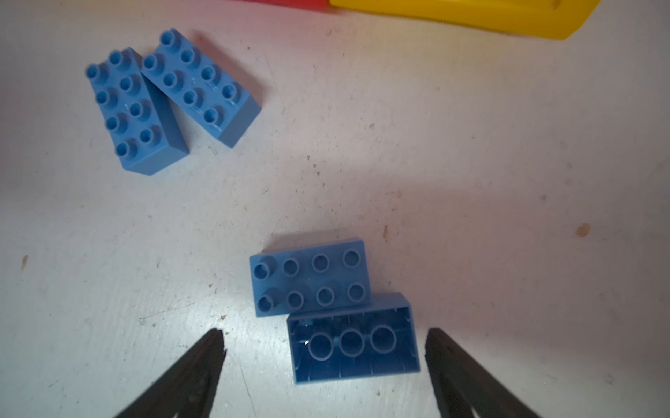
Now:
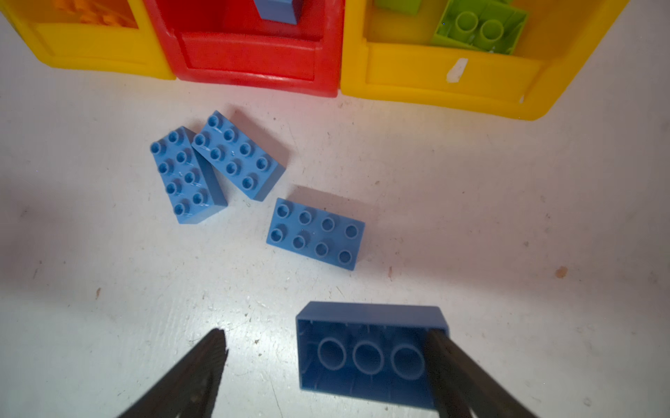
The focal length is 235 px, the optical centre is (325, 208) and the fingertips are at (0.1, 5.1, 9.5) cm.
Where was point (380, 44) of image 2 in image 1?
out of view
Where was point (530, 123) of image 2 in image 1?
[558, 43]
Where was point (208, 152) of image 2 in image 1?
[160, 78]
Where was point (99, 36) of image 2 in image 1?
out of view
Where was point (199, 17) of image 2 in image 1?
out of view
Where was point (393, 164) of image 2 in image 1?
[390, 104]
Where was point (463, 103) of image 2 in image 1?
[482, 16]
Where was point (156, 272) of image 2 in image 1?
[99, 235]
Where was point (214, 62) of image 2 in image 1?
out of view
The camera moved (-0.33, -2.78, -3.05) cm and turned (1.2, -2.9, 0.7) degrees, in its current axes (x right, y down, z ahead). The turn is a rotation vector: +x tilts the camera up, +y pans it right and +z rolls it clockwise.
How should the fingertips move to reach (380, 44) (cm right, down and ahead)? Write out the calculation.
Same point in image 1: out of view, so can't triangulate
Depth by eye ≈ 13.6 cm
Right of the camera ≈ 3.3 cm
Down from the camera ≈ -8.9 cm
Offset = (right, down, depth) - fingertips = (3.3, -8.9, 13.6) - (0.1, 5.1, 9.5) = (3.2, -14.0, 4.1) cm
Between the fingers? no
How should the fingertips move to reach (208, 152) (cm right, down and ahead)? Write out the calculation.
Same point in image 1: (160, 78)
Lens distortion: small
With the camera's turn undone = (160, 78) rotated by (-1.2, 2.9, -0.7) degrees = (177, 90)
Shift in y = 90 - 152 = -62 px
Pixels from centre = 90 - 208 = -118 px
Depth = (focal length × move down - pixels from centre × move ahead) / shift = (235 × (-2.78) - (-118) × (-3.05)) / (-62) = (-653.3 - 359.9) / (-62) = -1013.2 / (-62) = 16.3 cm
Right of the camera ≈ -8.1 cm
Down from the camera ≈ -3.6 cm
Offset = (right, down, depth) - fingertips = (-8.1, -3.6, 16.3) - (0.1, 5.1, 9.5) = (-8.2, -8.7, 6.8) cm
Between the fingers? no
